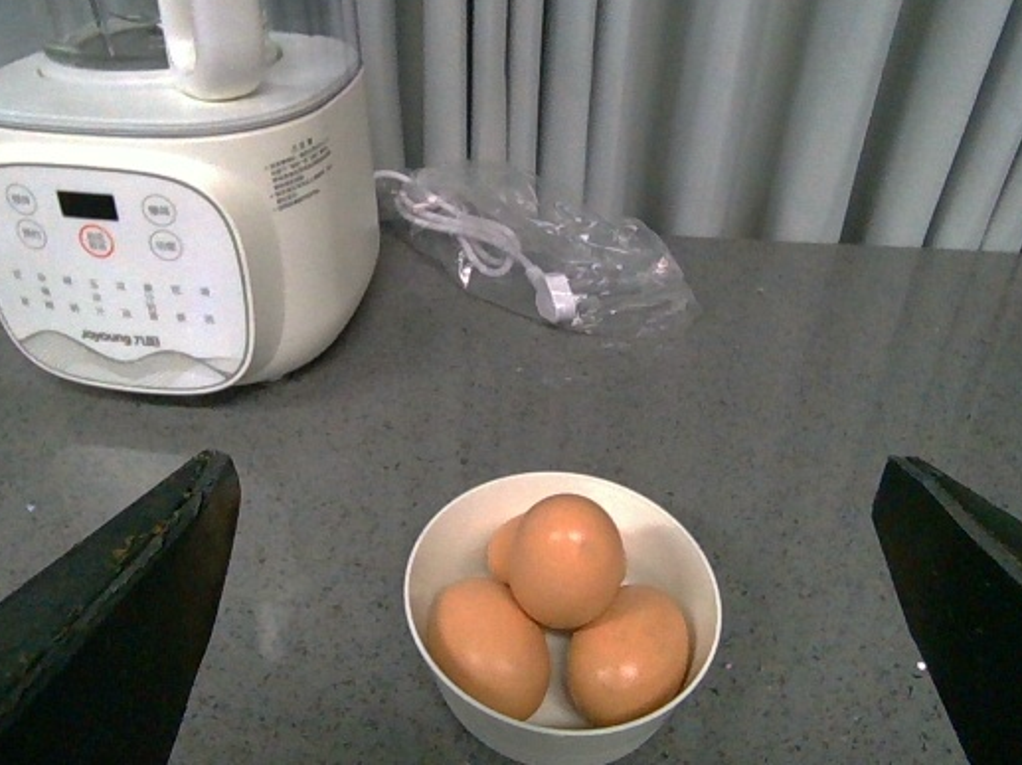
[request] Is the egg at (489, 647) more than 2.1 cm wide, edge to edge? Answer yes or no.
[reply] yes
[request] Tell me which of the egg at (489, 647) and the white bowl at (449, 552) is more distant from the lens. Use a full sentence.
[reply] Between the egg at (489, 647) and the white bowl at (449, 552), the object deeper in the scene is the white bowl.
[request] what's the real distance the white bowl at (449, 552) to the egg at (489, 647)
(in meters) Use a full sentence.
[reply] The segment joining the white bowl at (449, 552) and the egg at (489, 647) has a length of 0.052 m.
